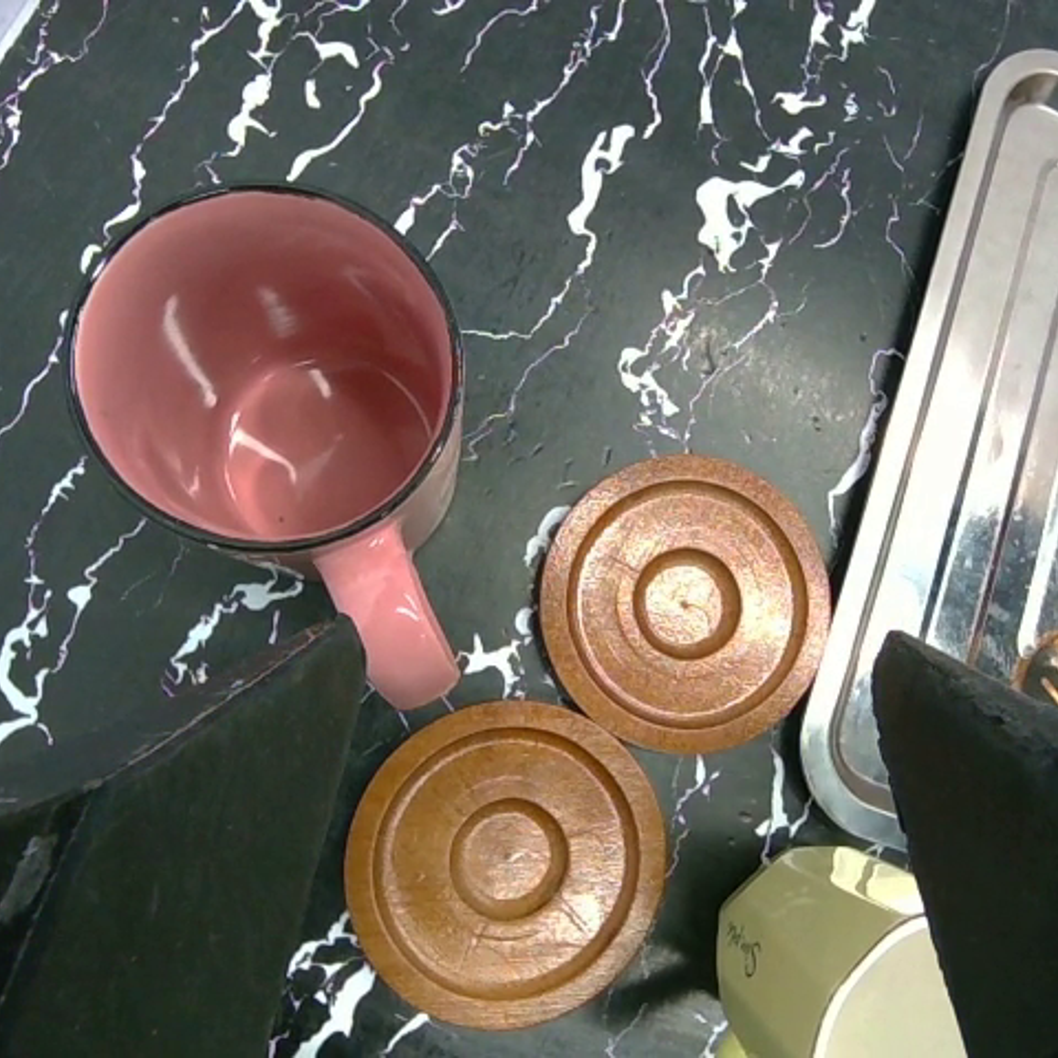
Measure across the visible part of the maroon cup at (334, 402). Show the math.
Physical span ~ 7.8 cm
Edge pixels: (221, 547), (430, 280)
Apparent span = sqrt((430 - 221)**2 + (547 - 280)**2) = 339 px
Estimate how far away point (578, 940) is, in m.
0.30
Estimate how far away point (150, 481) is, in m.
0.20
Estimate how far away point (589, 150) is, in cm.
34.2
